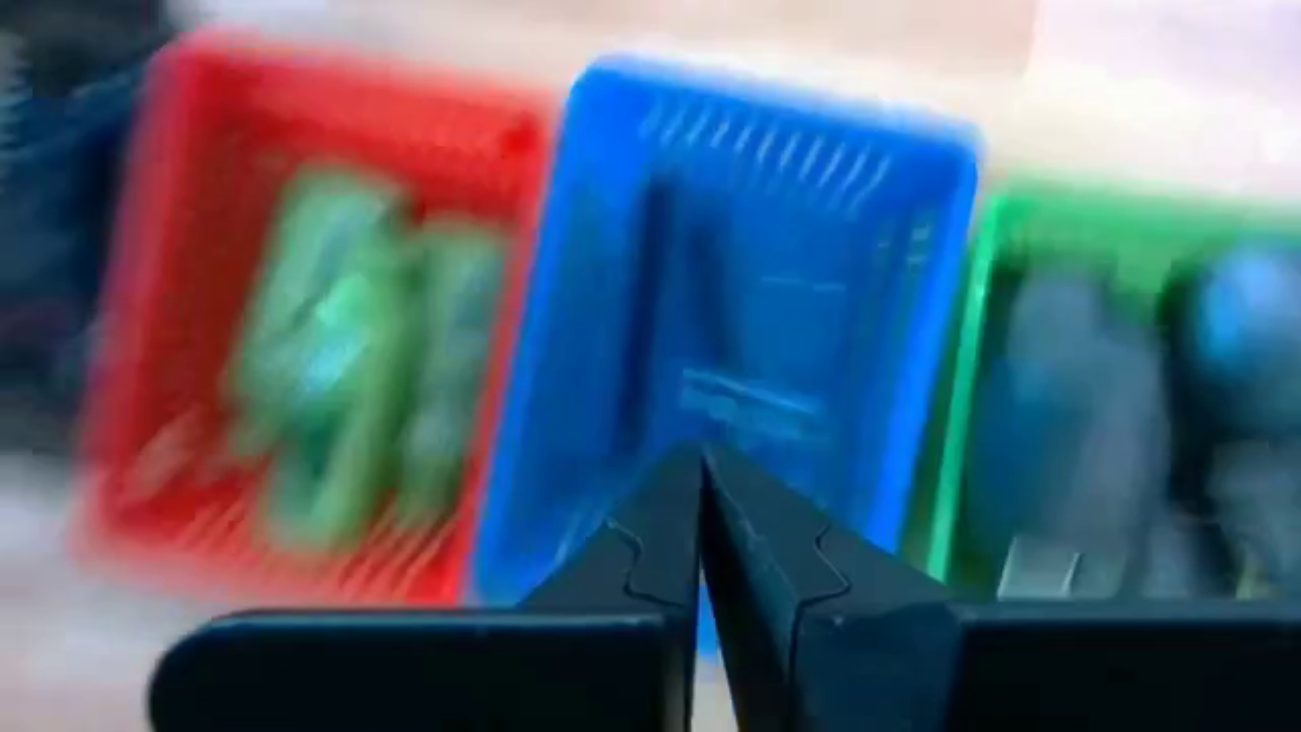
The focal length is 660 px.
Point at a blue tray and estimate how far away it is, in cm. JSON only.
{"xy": [747, 265], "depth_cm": 24.1}
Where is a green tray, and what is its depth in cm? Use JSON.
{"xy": [1141, 234], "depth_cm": 19.6}
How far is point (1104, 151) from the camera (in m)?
0.236
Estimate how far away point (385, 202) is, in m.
0.221
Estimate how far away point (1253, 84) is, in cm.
23.3
